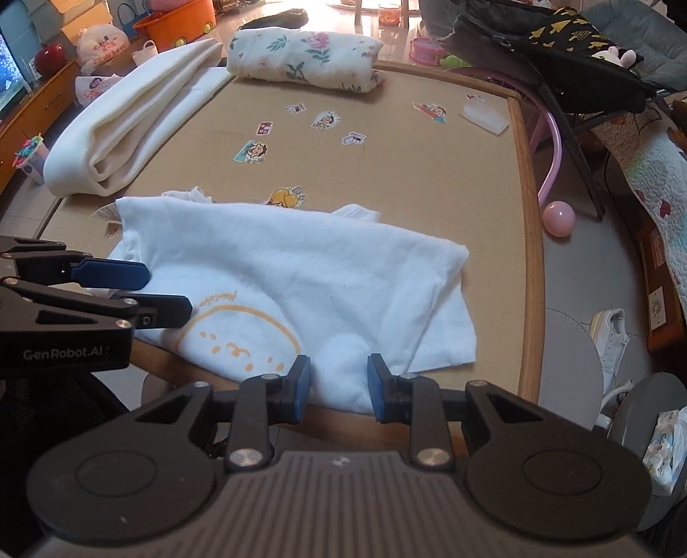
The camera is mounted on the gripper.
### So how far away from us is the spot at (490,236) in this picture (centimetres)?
Looks like 21.1 cm.

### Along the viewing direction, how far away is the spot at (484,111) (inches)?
Looks like 10.8 in.

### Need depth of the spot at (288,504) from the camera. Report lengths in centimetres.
It's about 4.2 cm away.

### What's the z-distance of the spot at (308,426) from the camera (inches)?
It's roughly 6.2 in from the lens.

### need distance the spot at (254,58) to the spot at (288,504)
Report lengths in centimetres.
About 38.0 cm, straight-line.

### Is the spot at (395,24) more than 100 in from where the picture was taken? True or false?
False.

